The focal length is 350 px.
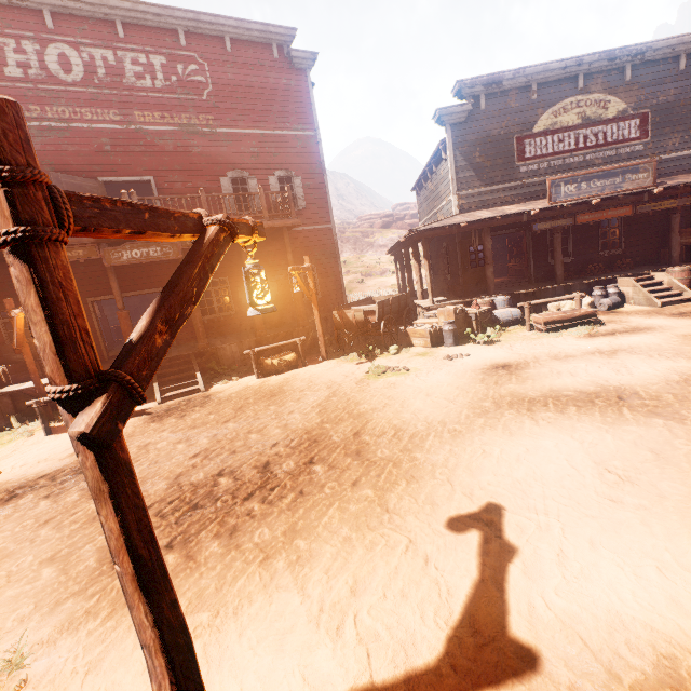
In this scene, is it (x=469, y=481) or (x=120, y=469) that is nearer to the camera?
(x=120, y=469)

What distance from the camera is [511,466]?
414 centimetres

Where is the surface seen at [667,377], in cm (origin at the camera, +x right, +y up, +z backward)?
(551, -54, -591)

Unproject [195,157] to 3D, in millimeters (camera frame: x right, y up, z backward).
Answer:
(-5826, 7340, -13461)

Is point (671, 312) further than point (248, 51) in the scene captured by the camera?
No

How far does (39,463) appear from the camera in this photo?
6.71m

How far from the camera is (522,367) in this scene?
7586 mm

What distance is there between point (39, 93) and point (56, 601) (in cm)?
1511

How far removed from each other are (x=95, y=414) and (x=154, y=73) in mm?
16261

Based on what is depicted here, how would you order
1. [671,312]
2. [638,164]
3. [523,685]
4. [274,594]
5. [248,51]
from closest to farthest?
[523,685] → [274,594] → [671,312] → [638,164] → [248,51]

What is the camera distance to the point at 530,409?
5559 millimetres

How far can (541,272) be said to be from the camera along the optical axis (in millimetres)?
14367

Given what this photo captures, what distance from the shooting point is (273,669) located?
2373 millimetres

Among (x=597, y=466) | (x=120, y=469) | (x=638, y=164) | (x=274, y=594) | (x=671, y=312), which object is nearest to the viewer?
(x=120, y=469)

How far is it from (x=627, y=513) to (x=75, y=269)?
1557cm

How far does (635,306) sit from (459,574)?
42.7ft

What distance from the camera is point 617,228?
1406 cm

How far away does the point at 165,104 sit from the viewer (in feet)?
42.1

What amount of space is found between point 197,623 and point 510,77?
17314 millimetres

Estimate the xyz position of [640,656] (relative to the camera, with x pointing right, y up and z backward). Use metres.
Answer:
(1.81, -1.91, -2.12)

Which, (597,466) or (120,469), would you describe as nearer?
(120,469)

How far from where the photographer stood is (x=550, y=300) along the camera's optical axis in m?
10.6

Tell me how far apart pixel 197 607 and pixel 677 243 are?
17.0 metres
